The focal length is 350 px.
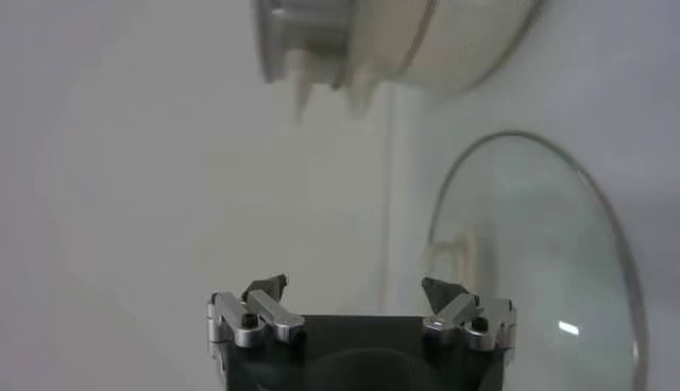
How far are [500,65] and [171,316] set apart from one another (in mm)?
678

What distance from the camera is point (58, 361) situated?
64.5cm

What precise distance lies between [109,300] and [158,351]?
13.3 centimetres

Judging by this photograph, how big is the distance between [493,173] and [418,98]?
8.48 inches

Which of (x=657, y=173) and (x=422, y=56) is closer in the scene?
(x=657, y=173)

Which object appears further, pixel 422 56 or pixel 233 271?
pixel 233 271

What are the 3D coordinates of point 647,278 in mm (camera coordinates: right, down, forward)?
(172, 46, 195)

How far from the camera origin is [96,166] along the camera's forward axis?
623 mm

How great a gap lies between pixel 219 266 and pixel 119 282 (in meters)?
0.184

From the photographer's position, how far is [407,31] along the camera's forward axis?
0.996ft

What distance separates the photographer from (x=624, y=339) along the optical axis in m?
0.208

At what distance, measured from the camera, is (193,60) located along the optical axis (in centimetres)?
62.3

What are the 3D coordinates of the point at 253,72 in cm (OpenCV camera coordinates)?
(-16.2, -22.7, 64.0)

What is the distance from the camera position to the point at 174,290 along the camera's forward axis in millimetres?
659

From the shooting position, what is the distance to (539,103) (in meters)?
0.275

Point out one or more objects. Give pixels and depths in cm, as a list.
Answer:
- cover (551, 254): 26.2 cm

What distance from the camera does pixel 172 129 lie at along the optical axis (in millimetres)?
632

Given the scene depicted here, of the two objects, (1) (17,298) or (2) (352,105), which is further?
(1) (17,298)
